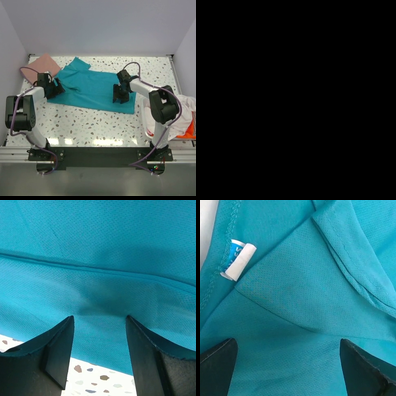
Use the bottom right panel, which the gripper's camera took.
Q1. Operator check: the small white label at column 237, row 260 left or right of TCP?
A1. left

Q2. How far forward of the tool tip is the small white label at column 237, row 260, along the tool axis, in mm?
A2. 32 millimetres

